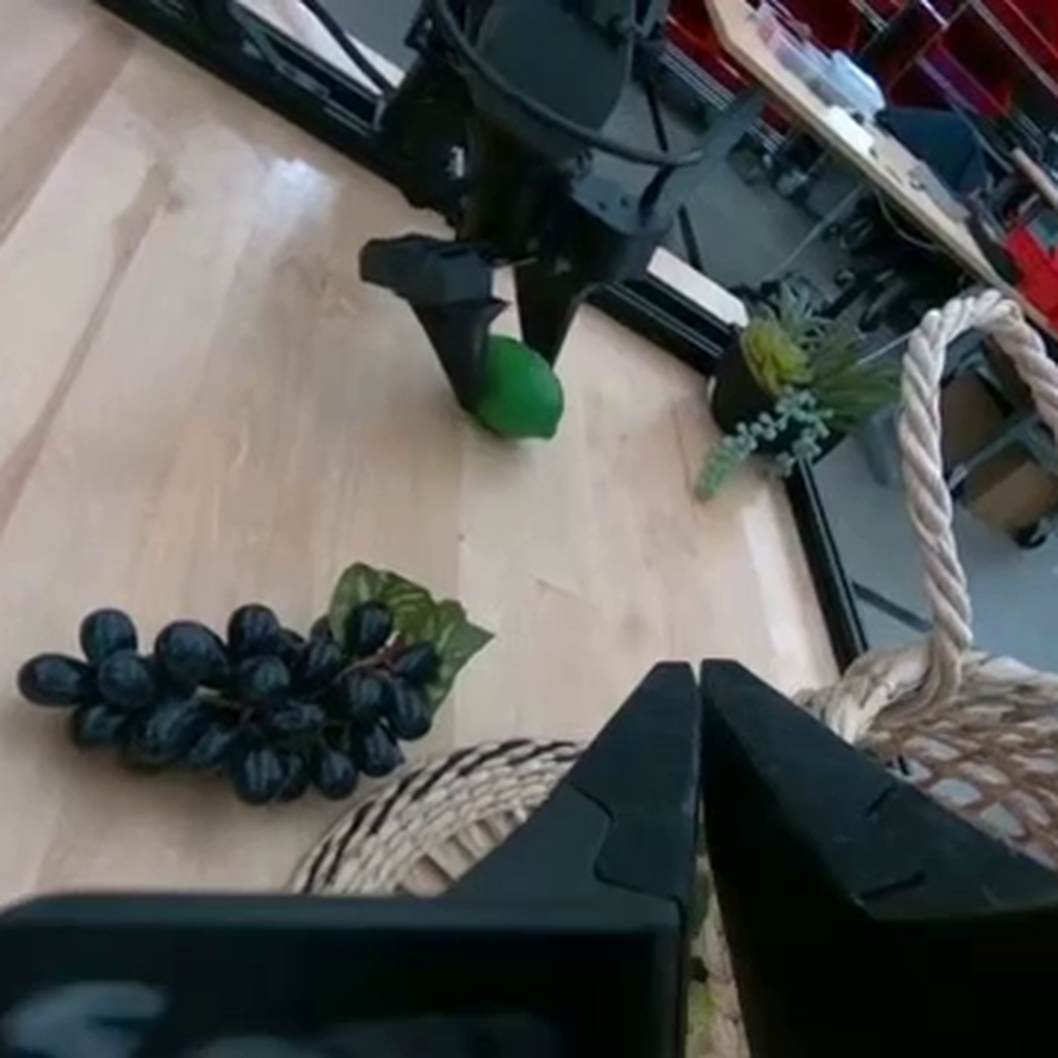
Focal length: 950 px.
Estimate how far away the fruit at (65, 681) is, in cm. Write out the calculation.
True span ≈ 2.1 cm
Opposite edges: (19, 681), (92, 681)
Span in the image = 92 - 19 = 73 px
Depth = focal length · true span / span in the image = 950 · 2.1 / 73 = 27.3 cm
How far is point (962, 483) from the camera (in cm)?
347.0
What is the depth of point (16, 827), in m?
0.280
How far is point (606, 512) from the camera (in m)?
0.580
